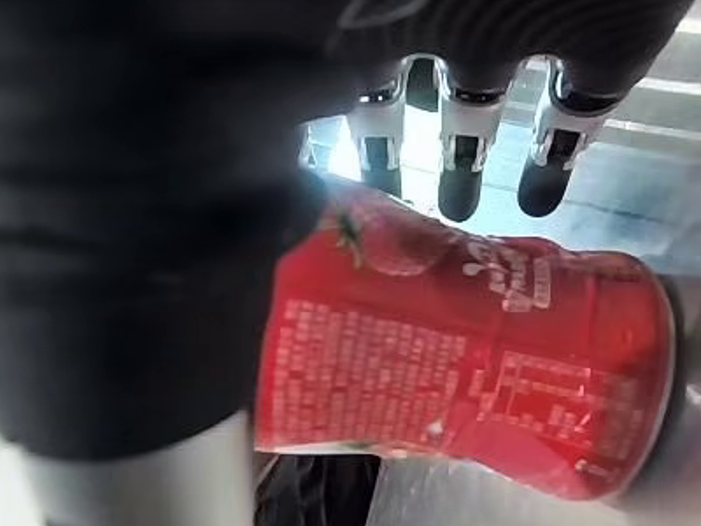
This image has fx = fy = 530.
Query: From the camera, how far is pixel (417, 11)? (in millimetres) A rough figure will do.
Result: 76
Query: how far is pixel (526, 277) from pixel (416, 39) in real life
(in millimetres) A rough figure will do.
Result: 51
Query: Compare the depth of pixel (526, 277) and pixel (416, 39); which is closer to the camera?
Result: pixel (416, 39)
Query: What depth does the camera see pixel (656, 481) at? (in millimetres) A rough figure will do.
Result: 109
